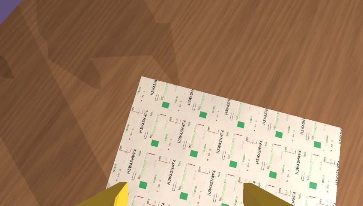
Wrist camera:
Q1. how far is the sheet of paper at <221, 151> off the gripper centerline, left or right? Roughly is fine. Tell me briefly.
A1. 5 cm to the right to line up with the sheet of paper at <221, 151>.

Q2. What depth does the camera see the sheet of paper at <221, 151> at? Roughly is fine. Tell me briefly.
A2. 26 cm, roughly.

